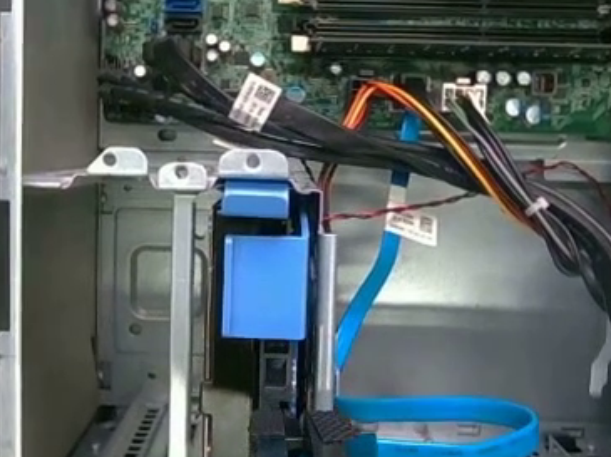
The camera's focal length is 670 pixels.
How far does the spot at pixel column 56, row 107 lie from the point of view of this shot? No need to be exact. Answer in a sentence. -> The depth of the spot at pixel column 56, row 107 is 24 cm.
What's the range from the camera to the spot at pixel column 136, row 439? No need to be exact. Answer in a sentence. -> The spot at pixel column 136, row 439 has a depth from the camera of 28 cm.
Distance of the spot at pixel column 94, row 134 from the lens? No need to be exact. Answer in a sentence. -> Along the camera's viewing axis, the spot at pixel column 94, row 134 is 30 cm out.
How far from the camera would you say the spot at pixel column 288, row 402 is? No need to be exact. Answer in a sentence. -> The range from the camera to the spot at pixel column 288, row 402 is 18 cm.
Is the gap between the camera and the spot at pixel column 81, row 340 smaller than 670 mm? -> Yep.
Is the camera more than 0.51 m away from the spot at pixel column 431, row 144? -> Nope.
